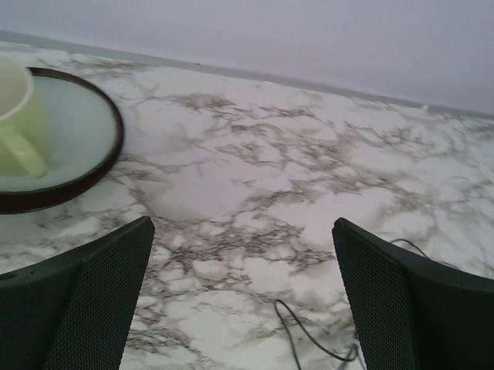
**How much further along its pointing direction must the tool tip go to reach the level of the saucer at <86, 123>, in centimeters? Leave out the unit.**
20.9

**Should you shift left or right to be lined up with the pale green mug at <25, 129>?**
left

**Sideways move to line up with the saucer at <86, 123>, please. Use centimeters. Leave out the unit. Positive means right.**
-18.7

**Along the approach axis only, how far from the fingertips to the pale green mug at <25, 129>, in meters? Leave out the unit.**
0.116

